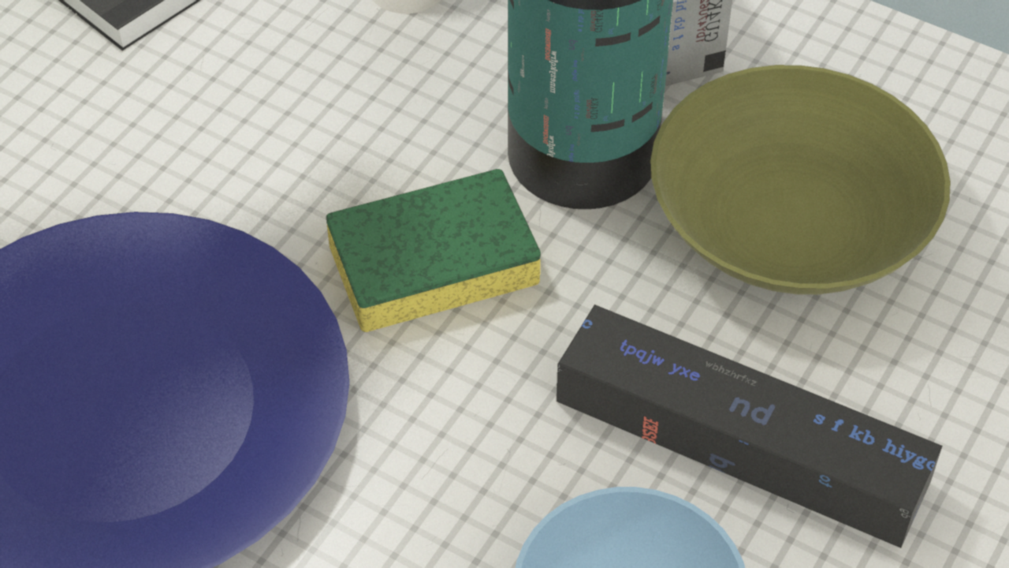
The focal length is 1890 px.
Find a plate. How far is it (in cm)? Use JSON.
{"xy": [158, 392], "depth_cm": 99.3}
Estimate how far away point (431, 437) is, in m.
0.980
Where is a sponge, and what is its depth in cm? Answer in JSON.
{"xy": [433, 249], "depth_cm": 102.2}
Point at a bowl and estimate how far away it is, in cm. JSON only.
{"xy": [800, 178], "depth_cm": 108.5}
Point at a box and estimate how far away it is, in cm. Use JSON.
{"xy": [747, 424], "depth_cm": 94.2}
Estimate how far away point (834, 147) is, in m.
1.089
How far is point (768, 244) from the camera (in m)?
1.055
